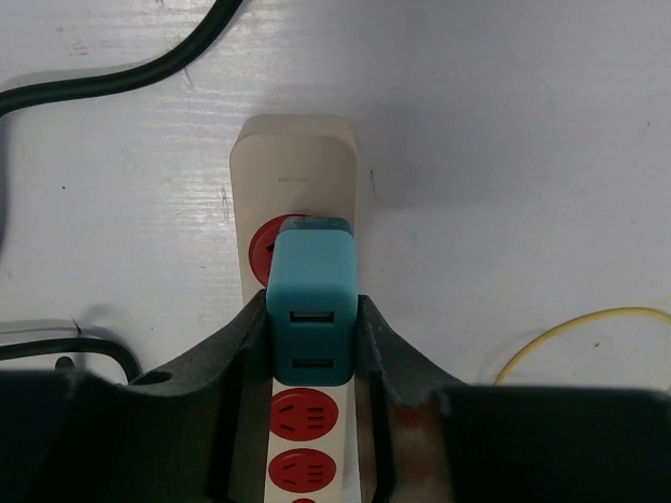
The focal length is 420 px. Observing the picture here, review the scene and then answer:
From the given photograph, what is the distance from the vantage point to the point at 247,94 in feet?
0.530

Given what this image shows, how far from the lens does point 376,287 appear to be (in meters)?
0.208

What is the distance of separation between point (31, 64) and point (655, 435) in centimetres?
20.0

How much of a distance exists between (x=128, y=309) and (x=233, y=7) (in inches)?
5.79

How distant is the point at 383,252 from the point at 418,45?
89 mm

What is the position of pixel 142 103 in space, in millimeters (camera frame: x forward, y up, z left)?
(161, 57, 74)

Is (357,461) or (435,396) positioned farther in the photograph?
(357,461)

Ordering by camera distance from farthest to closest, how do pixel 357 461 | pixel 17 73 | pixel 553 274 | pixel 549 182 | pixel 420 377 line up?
1. pixel 357 461
2. pixel 553 274
3. pixel 549 182
4. pixel 17 73
5. pixel 420 377

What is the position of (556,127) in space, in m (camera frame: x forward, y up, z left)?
(0.173, 0.051, -0.091)

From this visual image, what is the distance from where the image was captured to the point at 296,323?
0.397 feet

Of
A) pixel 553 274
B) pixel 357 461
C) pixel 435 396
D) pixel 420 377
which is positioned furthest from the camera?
pixel 357 461

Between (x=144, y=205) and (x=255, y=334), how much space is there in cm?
10.8

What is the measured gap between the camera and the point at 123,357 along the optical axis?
21.7 centimetres

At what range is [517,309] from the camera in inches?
8.62

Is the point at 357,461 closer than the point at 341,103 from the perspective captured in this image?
No

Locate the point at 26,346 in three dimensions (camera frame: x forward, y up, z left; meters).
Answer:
(0.201, -0.046, 0.149)

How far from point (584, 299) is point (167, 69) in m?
0.222

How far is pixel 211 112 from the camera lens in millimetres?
164

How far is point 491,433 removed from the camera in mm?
32

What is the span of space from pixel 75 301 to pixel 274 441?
0.121 meters

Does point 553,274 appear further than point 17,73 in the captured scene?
Yes

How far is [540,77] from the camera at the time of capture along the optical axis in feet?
0.534

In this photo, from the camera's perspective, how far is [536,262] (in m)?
0.205
